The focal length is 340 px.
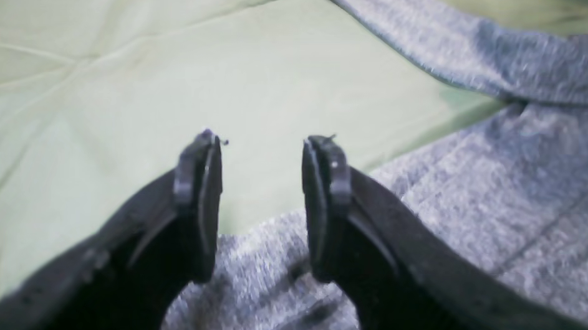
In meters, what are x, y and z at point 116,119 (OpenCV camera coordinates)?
(-0.157, -0.040, 0.289)

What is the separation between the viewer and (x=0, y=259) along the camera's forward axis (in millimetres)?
215

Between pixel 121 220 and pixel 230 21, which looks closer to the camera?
pixel 121 220

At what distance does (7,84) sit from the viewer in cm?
30.6

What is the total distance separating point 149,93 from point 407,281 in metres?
0.30

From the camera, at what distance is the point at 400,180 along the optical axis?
0.24 meters

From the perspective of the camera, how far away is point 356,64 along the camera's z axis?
32.8 cm

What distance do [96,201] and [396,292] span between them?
0.803ft

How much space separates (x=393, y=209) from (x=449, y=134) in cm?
22.9

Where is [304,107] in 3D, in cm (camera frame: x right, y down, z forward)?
(0.8, -5.0, 30.0)

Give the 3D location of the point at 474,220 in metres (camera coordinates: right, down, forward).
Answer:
(0.116, 0.036, 0.227)

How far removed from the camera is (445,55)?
0.33 meters

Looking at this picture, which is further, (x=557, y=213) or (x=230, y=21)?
(x=230, y=21)

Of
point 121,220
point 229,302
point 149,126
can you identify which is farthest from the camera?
point 149,126

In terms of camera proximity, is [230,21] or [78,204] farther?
[230,21]

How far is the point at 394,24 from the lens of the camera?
0.36 metres

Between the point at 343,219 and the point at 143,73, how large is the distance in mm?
307

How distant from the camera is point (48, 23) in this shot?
361 mm

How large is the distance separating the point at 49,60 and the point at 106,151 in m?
0.14

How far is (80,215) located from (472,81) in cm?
34.0

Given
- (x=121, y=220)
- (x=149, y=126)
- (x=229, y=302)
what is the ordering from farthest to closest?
(x=149, y=126) > (x=229, y=302) > (x=121, y=220)

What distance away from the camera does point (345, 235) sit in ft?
0.26

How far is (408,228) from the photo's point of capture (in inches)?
2.84
